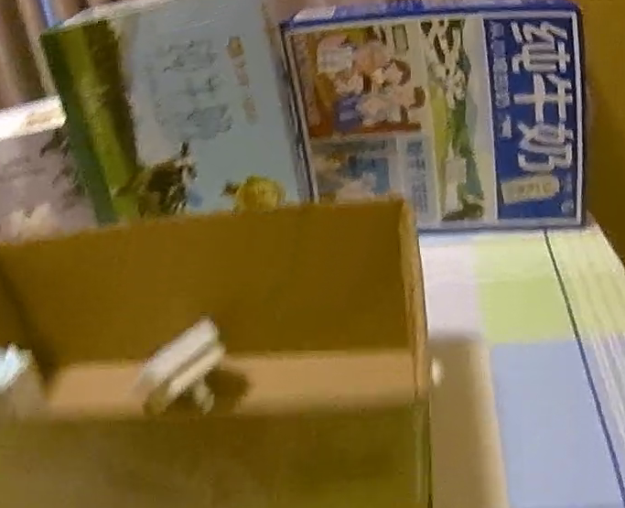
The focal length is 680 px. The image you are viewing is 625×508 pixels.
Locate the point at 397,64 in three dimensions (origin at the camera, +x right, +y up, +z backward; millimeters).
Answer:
(83, 179, -624)

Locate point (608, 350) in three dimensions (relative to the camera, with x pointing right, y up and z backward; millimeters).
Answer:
(237, -67, -503)

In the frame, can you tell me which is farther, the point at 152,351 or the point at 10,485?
the point at 152,351

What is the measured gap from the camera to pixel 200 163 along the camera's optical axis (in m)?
0.64

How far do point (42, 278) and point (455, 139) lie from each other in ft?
1.31

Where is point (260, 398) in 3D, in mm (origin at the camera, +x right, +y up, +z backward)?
(-38, -108, -502)

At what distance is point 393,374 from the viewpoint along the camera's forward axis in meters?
0.51

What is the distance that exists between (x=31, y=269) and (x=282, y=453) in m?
0.31

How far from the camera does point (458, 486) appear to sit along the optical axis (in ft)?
1.33

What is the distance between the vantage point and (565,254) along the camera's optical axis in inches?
25.17

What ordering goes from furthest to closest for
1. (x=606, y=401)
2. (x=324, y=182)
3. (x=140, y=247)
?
1. (x=324, y=182)
2. (x=140, y=247)
3. (x=606, y=401)

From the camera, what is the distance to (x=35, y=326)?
21.50 inches

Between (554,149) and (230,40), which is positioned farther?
(554,149)

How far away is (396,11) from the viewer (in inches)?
23.70

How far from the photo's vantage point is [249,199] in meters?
0.66

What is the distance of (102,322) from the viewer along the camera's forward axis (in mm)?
539

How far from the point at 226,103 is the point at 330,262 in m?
0.20

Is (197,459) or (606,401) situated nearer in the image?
(197,459)

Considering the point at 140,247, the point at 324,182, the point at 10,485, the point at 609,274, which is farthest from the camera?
the point at 324,182

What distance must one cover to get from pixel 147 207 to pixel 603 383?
0.45m

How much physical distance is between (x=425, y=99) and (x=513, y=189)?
0.415ft

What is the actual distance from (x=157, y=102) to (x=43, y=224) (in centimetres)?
18.3

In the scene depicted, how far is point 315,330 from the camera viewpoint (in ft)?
1.73
